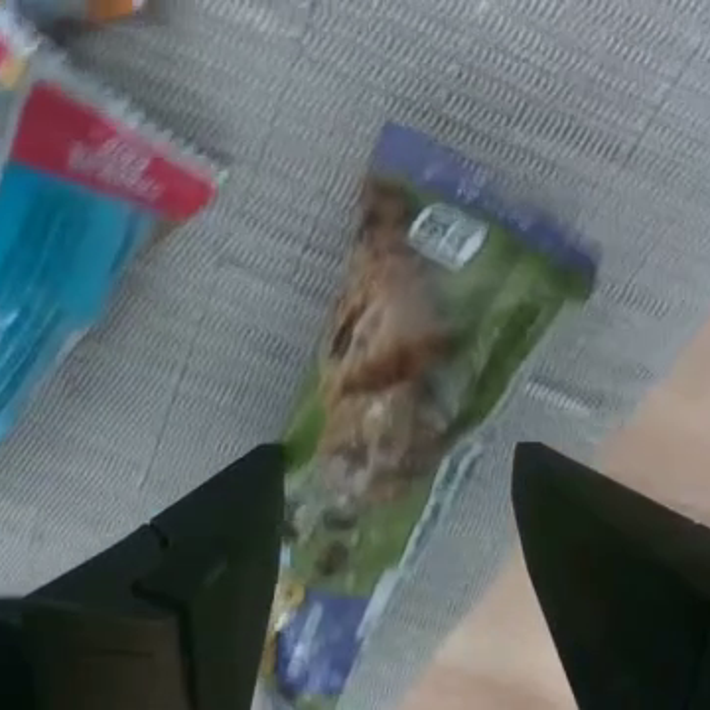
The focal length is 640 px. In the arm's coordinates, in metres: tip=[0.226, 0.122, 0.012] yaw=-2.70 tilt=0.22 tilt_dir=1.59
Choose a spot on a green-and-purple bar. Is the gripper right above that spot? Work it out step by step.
Green-and-purple bar: pixel (419, 375)
Going straight down, the gripper lands at: (400, 451)
Offset right in the picture ≈ 0.002 m
Offset up in the picture ≈ 0.014 m
Picture right, in the arm's axes = (cos(yaw), sin(yaw)) = (cos(-2.70), sin(-2.70)) = (-0.904, -0.427)
Picture up, in the arm's axes = (-sin(yaw), cos(yaw)) = (0.427, -0.904)
Move = offset right × picture right + offset up × picture up = 0.002 × (-0.904, -0.427) + 0.014 × (0.427, -0.904) = (0.004, -0.014) m
New position = tip + move = (0.226, 0.122) + (0.004, -0.014) = (0.230, 0.108) m
Length of the move = √(0.004² + (-0.014)²) = 0.015 m
Lined up (within 0.02 m)? 0.015 < 0.02, so yes
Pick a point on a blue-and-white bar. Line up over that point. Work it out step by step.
Blue-and-white bar: pixel (2, 338)
Going straight down, the gripper lands at: (400, 451)
Offset right in the picture ≈ -0.069 m
Offset up in the picture ≈ 0.017 m
Picture right, in the arm's axes = (cos(yaw), sin(yaw)) = (cos(-2.70), sin(-2.70)) = (-0.904, -0.427)
Picture up, in the arm's axes = (-sin(yaw), cos(yaw)) = (0.427, -0.904)
Move = offset right × picture right + offset up × picture up = -0.069 × (-0.904, -0.427) + 0.017 × (0.427, -0.904) = (0.070, 0.014) m
New position = tip + move = (0.226, 0.122) + (0.070, 0.014) = (0.296, 0.136) m
Length of the move = √(0.070² + 0.014²) = 0.071 m
Already lined up (within 0.02 m)? 0.071 ≥ 0.02, so no
